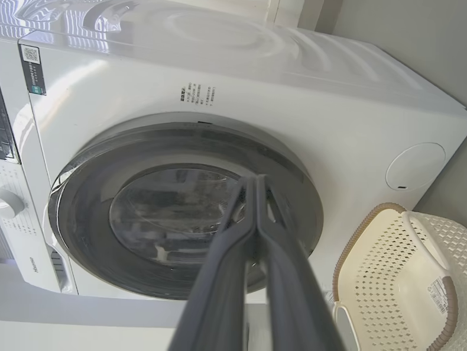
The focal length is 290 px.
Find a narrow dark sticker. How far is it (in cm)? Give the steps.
Pixel: (32, 70)
Endpoints: (28, 45), (36, 94)
Apparent size = √((36 - 28)² + (94 - 45)²) = 50 px
Real size ≈ 6.1 cm
Distance = focal length · real size / apparent size = 290 · 6.1 / 50 = 35.4 cm
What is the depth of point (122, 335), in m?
1.440
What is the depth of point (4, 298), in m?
1.436
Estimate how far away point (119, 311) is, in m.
1.487
